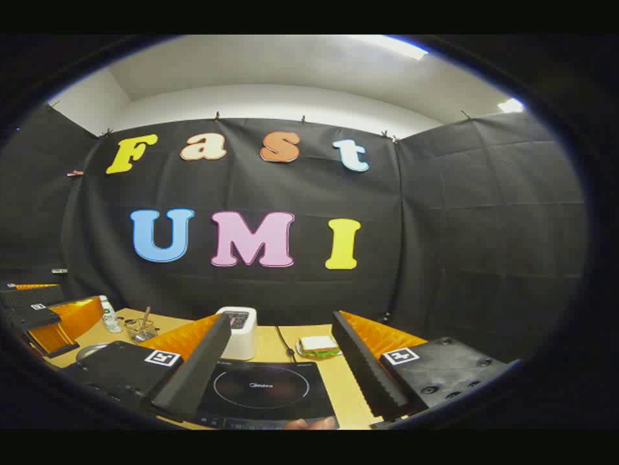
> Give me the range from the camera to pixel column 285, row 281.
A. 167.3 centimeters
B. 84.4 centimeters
B
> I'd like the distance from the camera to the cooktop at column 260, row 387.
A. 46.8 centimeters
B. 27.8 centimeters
B
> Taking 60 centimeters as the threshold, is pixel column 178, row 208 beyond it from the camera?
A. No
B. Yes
B
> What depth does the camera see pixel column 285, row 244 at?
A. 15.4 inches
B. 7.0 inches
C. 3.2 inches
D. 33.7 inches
D
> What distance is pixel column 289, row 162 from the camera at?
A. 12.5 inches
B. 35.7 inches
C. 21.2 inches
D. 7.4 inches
B
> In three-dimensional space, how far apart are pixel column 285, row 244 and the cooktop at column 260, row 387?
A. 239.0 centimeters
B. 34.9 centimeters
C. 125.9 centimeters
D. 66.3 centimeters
D
